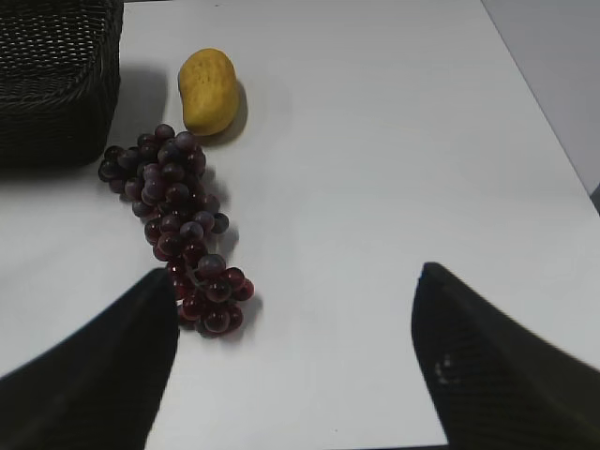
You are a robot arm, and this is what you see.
Give the lateral move that would center the gripper on the grape at <177, 220>. -> 8.9 centimetres to the left
How far should the end effector advance along its axis to be level with the grape at <177, 220>? -> Approximately 22.5 centimetres
